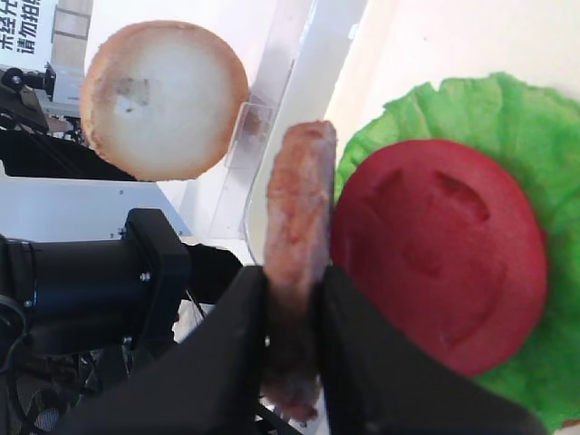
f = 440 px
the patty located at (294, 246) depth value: 106 mm.
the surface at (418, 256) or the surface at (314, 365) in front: The surface at (314, 365).
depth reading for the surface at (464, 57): 176 mm.
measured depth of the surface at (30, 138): 1056 mm.
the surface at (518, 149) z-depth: 138 mm.
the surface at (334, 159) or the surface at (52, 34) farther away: The surface at (52, 34).
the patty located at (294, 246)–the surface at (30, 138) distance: 1147 mm.
